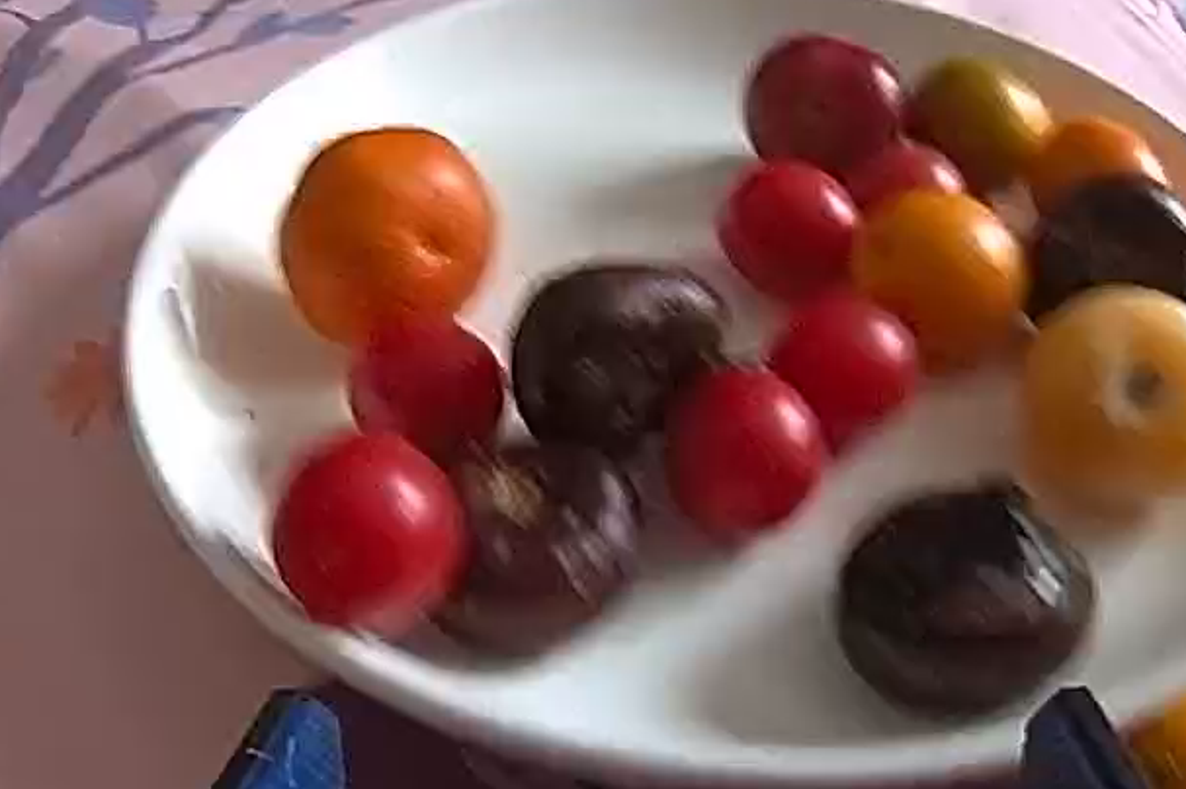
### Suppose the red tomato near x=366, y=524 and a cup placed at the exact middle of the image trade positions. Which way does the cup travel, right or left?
left

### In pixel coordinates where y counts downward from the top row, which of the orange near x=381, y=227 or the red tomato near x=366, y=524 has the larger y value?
the red tomato

